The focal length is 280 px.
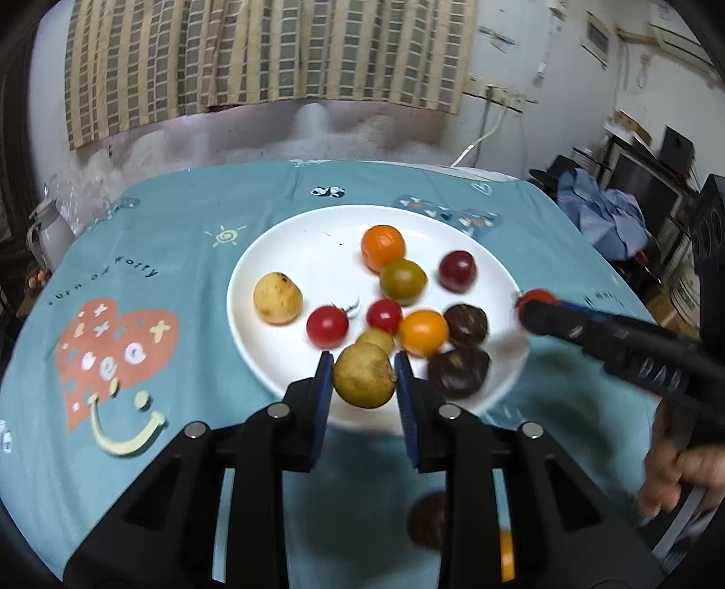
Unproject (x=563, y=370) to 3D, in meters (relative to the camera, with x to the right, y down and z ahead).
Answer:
(0.188, 0.076, 0.198)

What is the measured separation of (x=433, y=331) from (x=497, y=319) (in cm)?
8.4

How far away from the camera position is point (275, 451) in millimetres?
63

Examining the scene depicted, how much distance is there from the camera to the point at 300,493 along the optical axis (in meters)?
0.126

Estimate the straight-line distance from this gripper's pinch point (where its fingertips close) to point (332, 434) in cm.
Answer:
6.6

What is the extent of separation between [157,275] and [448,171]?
1.840ft

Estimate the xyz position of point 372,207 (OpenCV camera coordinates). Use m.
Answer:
(0.013, -0.095, 0.317)

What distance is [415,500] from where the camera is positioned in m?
0.129

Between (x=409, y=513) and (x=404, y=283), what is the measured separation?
0.171m

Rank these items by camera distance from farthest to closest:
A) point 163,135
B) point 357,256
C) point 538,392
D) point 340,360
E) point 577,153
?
1. point 577,153
2. point 163,135
3. point 357,256
4. point 538,392
5. point 340,360

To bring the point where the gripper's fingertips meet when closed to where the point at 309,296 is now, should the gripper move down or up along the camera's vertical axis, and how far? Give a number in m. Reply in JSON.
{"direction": "up", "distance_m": 0.028}

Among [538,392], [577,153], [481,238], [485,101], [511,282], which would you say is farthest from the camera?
[577,153]

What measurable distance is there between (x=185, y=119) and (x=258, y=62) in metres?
0.373

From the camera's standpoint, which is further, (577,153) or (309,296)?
(577,153)

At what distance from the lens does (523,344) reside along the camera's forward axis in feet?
0.615

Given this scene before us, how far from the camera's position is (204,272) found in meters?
0.237

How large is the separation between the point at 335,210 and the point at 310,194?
4.54 inches

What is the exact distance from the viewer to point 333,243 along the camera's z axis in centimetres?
29.8

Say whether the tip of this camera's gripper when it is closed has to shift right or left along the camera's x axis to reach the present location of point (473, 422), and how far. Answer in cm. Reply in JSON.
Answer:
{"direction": "right", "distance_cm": 3.3}

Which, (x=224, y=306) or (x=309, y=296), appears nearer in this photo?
(x=224, y=306)

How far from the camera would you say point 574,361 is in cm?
20.4

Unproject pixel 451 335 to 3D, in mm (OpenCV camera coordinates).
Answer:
(69, 36, 202)

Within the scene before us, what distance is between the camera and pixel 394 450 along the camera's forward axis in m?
0.153

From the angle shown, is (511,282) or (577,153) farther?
(577,153)

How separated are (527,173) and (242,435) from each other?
1471mm

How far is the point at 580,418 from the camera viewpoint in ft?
0.534

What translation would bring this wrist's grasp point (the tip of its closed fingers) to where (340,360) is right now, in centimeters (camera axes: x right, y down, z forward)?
(-0.8, -0.5, -2.0)
